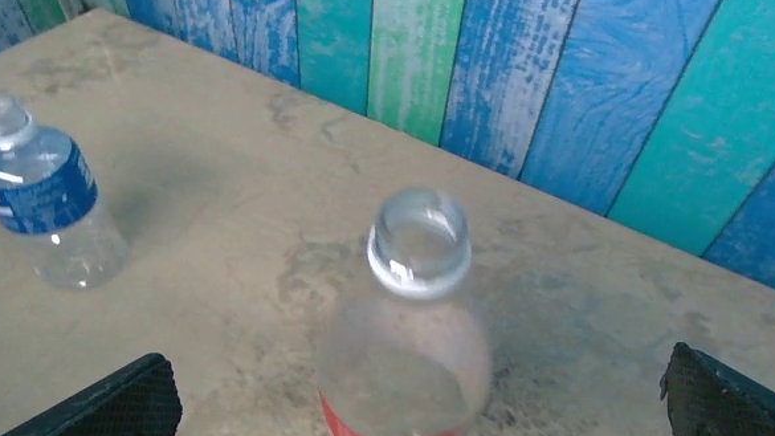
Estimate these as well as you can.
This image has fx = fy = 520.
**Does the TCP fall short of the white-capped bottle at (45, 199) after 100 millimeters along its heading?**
yes

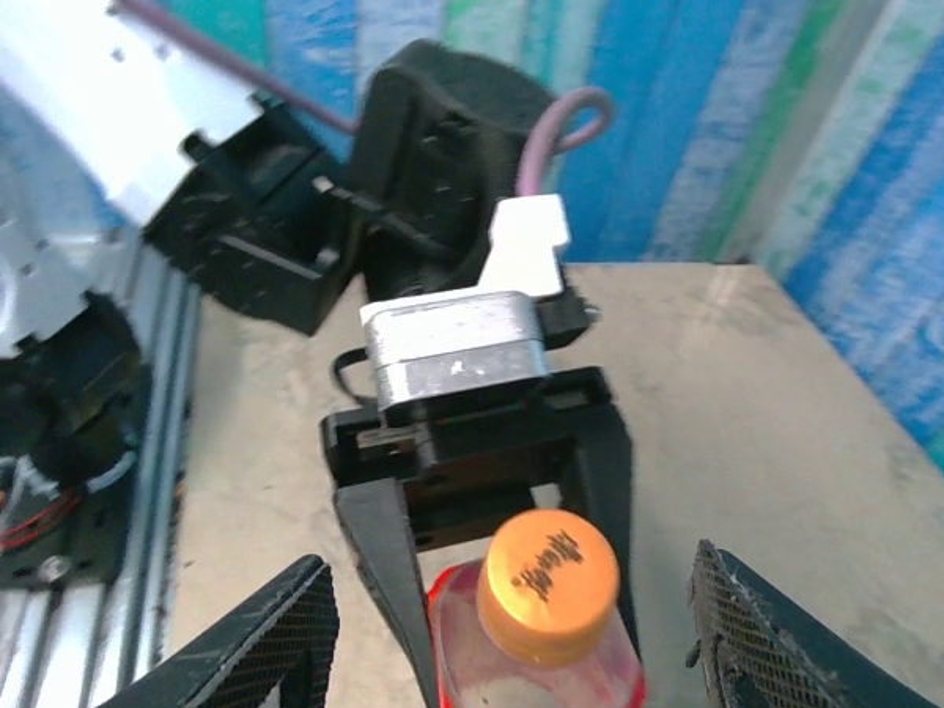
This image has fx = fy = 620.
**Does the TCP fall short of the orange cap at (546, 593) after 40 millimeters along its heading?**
no

